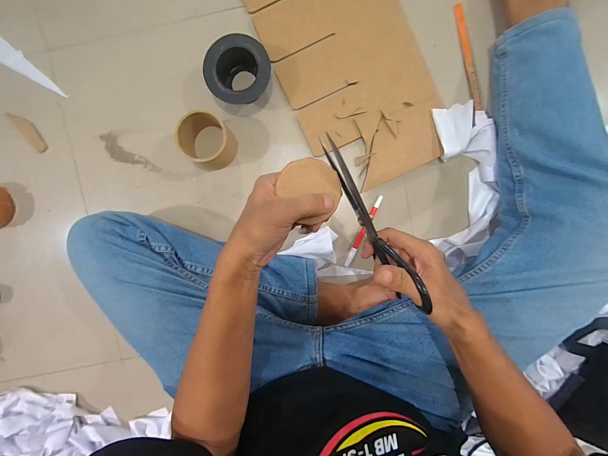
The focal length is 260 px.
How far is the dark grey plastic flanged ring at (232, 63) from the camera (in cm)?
44.7
